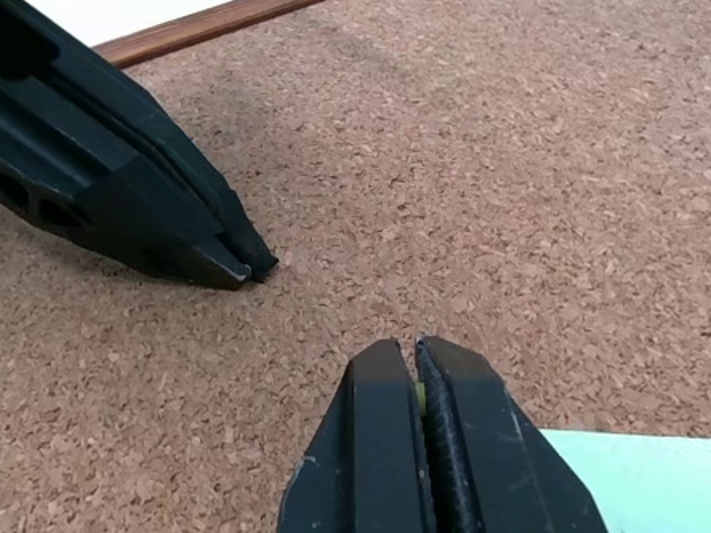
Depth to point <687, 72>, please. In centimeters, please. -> 17.0 centimeters
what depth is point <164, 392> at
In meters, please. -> 0.111 meters
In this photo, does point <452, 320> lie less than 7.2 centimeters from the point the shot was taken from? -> no
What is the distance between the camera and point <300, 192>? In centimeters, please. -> 14.8 centimeters
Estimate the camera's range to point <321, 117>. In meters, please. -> 0.170 meters
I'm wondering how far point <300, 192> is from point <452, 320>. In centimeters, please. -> 5.2 centimeters
